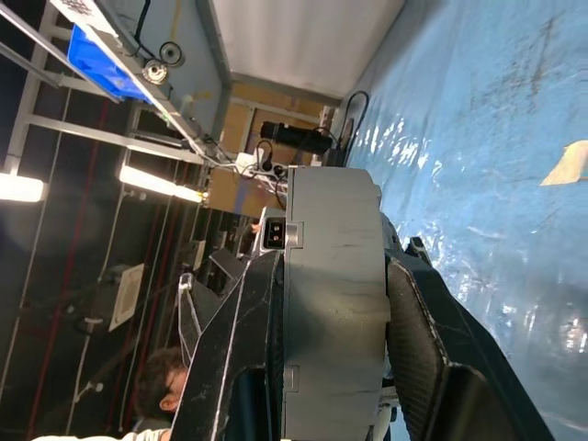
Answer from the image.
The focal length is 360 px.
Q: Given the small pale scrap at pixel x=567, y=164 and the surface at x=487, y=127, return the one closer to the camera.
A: The closer one is the small pale scrap at pixel x=567, y=164.
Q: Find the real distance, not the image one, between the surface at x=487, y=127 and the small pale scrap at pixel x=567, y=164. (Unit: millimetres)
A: About 107 millimetres.
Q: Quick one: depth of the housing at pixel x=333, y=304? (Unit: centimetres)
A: It's about 8.4 centimetres away.
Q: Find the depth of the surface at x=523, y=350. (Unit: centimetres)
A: Maybe 20.2 centimetres.
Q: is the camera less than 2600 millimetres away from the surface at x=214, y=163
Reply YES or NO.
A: YES
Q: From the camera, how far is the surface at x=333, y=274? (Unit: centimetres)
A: 8.7 centimetres from the camera.
